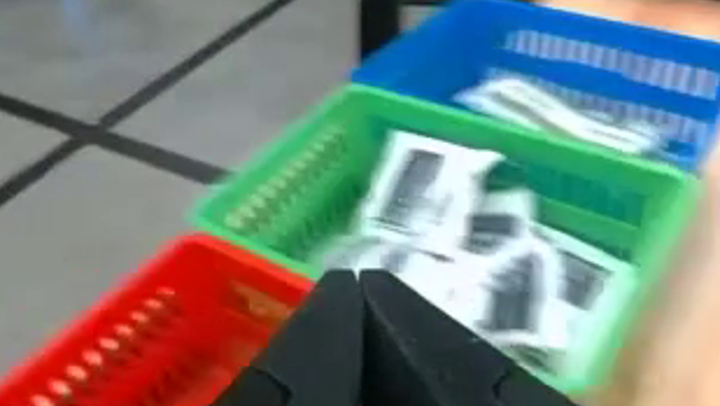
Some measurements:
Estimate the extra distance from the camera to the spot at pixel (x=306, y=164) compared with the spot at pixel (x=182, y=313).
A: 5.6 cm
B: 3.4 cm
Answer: A
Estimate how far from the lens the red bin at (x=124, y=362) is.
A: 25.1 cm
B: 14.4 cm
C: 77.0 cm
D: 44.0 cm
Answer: A
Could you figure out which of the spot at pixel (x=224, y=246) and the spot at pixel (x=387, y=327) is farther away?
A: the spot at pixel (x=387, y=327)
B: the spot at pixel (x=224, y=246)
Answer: B
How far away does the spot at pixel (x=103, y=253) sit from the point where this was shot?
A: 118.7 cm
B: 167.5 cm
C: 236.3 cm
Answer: B
